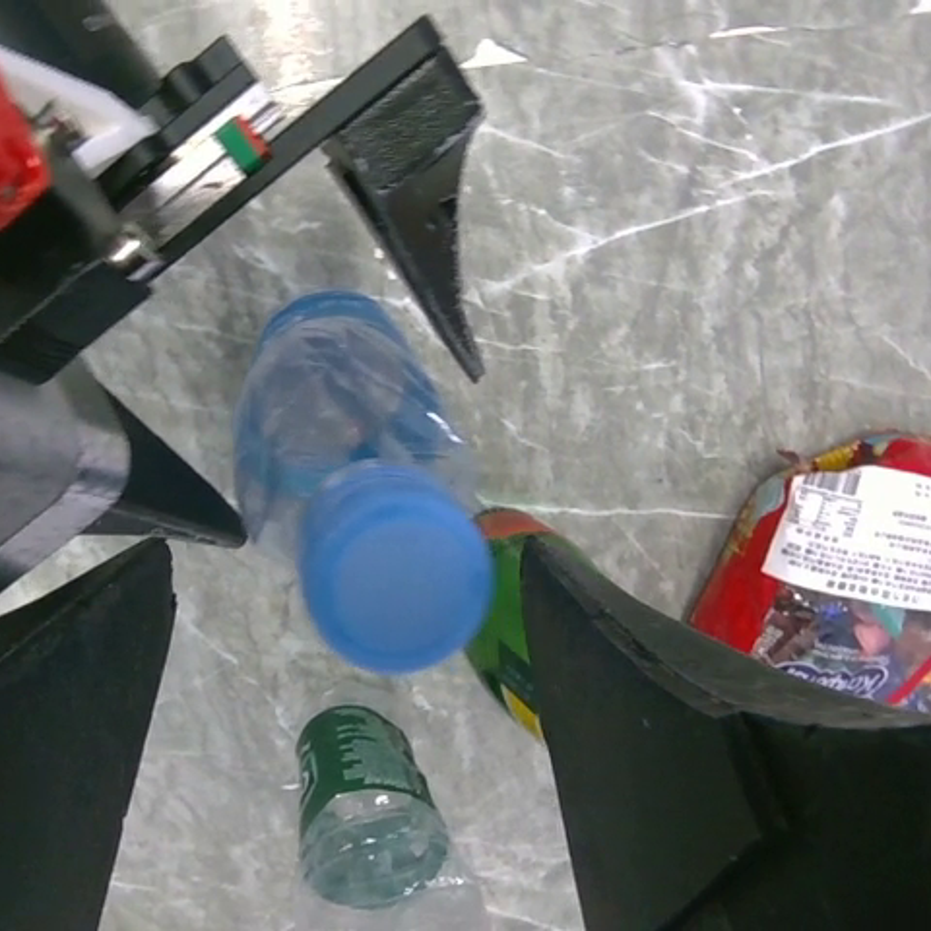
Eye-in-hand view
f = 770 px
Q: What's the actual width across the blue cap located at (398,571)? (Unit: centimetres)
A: Side to side, the width of the blue cap located at (398,571) is about 3.1 cm.
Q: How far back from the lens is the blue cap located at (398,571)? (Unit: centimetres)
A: The blue cap located at (398,571) appears at a camera distance of 12.5 cm.
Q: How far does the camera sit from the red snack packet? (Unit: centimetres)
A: In this image, the depth of the red snack packet is roughly 34.1 cm.
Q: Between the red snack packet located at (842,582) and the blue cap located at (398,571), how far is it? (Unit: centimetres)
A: The 3D distance between the blue cap located at (398,571) and the red snack packet located at (842,582) comes to 30.2 cm.
